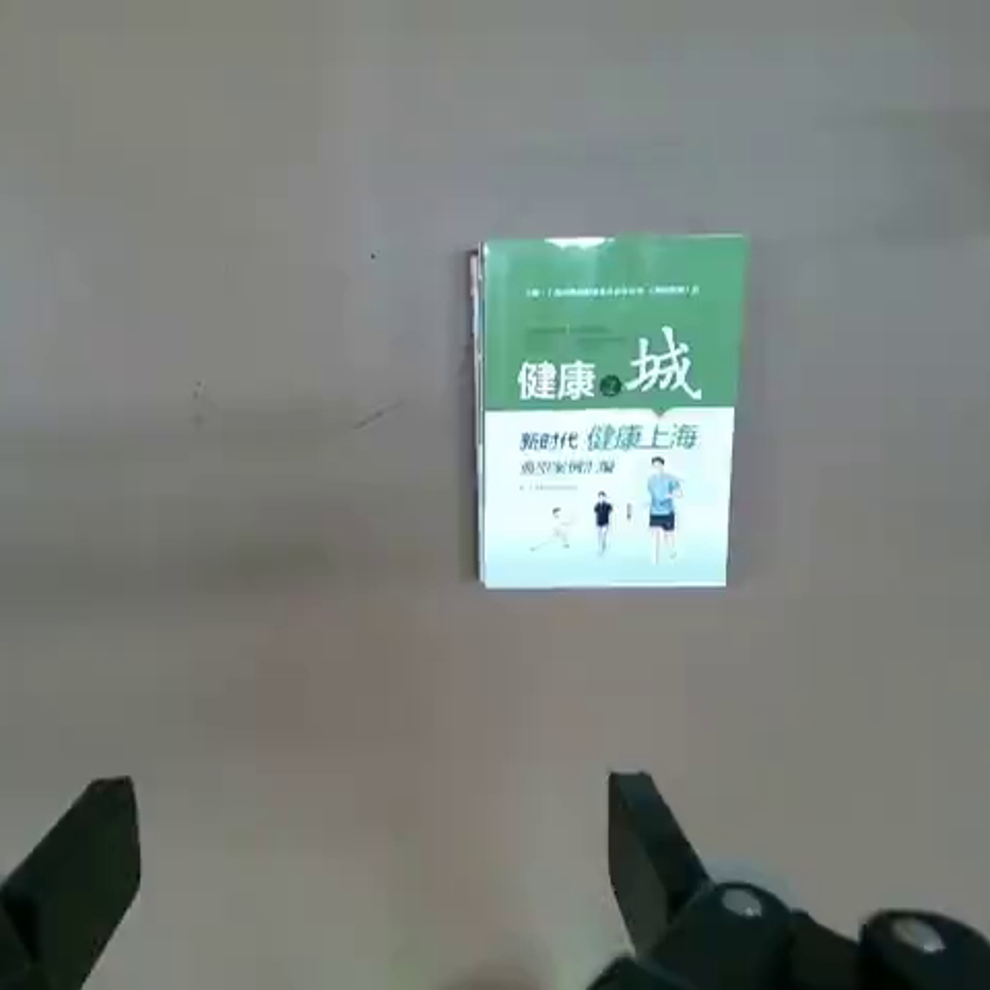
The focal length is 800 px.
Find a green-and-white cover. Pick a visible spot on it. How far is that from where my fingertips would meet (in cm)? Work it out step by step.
Where the fingertips would meet: pixel (379, 778), depth ≈ 15.6 cm
Green-and-white cover: pixel (607, 335), depth ≈ 53.4 cm
Forward = object depth - fingertip depth = 53.4 - 15.6 = 37.8 cm
Right of the fingertips ≈ 13.2 cm
Down from the fingertips ≈ -16.4 cm
Total distance = sqrt(forward^2 + right^2 + down^2) = sqrt(37.8^2 + 13.2^2 + (-16.4)^2) = 43.3 cm
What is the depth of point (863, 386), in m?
0.583
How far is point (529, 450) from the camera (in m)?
0.552
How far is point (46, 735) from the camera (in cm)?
64.1
